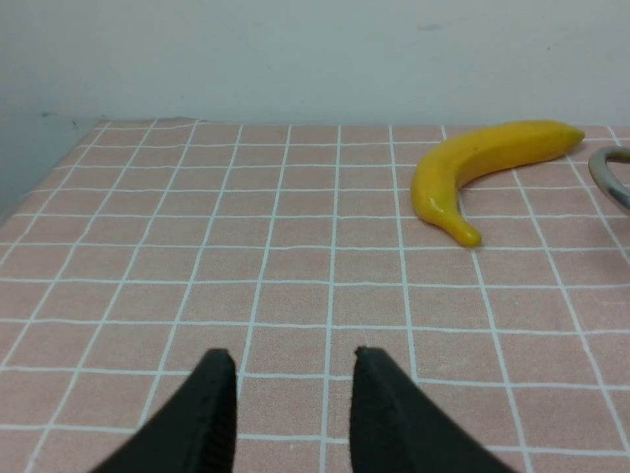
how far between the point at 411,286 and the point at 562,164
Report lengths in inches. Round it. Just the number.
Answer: 8
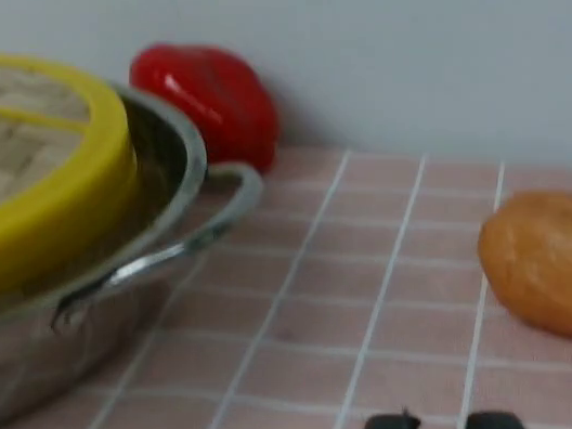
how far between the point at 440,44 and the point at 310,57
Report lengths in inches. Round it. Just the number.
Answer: 3
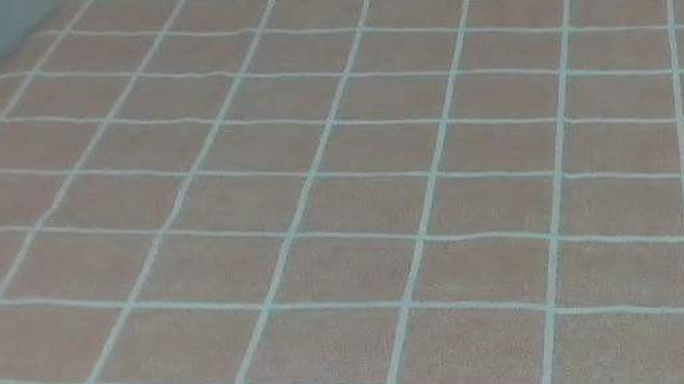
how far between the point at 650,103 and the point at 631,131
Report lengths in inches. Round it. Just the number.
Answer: 1
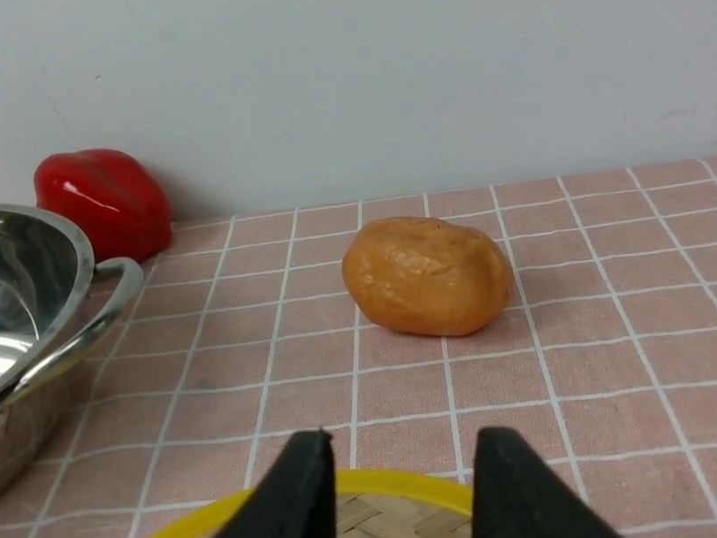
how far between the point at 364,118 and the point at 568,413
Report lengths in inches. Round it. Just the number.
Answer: 10
